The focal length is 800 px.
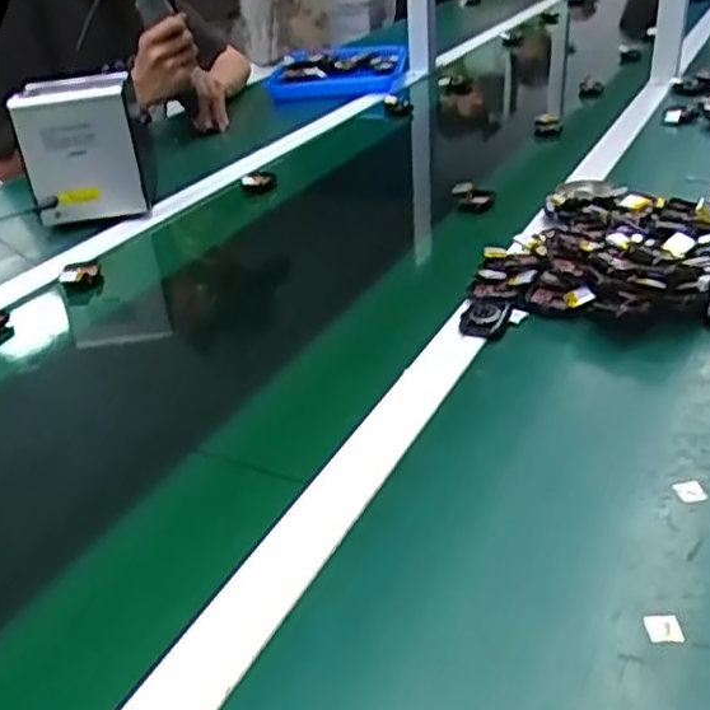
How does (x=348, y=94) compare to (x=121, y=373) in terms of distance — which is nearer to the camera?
(x=121, y=373)

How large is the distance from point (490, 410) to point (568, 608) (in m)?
0.18

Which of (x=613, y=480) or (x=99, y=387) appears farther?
(x=99, y=387)

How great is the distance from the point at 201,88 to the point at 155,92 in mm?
106

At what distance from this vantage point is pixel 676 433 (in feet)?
1.73

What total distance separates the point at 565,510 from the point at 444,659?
13.0 cm

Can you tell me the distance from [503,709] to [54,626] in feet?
1.22

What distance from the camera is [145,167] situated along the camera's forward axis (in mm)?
971

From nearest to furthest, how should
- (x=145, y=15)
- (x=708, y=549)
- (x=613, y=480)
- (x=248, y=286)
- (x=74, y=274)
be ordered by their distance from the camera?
1. (x=708, y=549)
2. (x=613, y=480)
3. (x=74, y=274)
4. (x=145, y=15)
5. (x=248, y=286)

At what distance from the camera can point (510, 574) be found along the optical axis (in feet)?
1.43

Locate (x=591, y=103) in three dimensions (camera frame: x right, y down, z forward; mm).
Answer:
(392, -417, 1326)

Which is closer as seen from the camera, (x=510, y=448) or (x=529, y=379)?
(x=510, y=448)

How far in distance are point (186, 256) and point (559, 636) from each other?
1051 millimetres

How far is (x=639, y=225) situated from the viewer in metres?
0.72

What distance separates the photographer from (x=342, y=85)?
146.8 centimetres

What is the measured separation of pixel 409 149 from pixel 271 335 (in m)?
0.47

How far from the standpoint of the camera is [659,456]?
51.0cm

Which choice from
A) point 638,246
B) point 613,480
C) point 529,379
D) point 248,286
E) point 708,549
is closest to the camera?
point 708,549

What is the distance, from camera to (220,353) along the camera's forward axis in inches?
57.40

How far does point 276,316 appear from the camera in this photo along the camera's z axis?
5.052ft

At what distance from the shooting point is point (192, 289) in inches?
53.56

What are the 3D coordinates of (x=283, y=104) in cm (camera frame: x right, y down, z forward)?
(-13.3, -46.4, 147.8)

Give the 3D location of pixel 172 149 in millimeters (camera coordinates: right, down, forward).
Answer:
(-301, -338, 1310)
